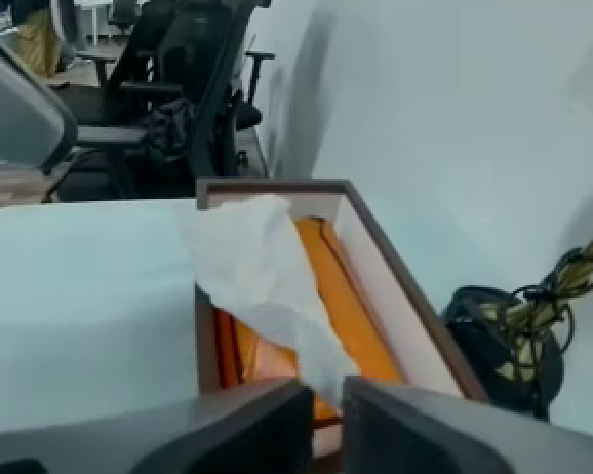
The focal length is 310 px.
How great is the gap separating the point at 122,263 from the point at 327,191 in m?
0.206

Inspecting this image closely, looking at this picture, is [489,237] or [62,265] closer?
[62,265]

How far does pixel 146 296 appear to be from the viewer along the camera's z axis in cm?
26.0

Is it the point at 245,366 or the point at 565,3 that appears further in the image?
the point at 565,3

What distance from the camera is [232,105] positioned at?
0.914m

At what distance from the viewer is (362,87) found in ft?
2.205

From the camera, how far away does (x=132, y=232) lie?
31.4 cm

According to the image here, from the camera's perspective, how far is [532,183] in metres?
0.294

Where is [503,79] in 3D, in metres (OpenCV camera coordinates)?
(0.261, -0.202, 0.314)

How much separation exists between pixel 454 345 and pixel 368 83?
0.645 meters

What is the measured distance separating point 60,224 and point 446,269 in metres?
0.443

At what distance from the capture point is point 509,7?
0.282 meters

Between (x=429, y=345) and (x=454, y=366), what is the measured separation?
0.061 feet

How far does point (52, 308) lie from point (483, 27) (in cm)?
59.2

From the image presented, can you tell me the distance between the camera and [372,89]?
2.065 ft

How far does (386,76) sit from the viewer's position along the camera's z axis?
1.876ft

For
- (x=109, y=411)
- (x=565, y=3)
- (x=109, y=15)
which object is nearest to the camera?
(x=109, y=411)

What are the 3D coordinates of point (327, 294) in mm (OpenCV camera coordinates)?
(19, 37, 195)

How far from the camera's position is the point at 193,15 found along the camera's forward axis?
1.324 meters

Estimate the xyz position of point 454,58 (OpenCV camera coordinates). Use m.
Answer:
(0.237, -0.272, 0.391)

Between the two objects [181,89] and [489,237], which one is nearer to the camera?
[489,237]

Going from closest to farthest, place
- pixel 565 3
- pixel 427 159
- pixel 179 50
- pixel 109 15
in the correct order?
pixel 565 3, pixel 427 159, pixel 179 50, pixel 109 15

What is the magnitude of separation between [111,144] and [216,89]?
0.294 metres
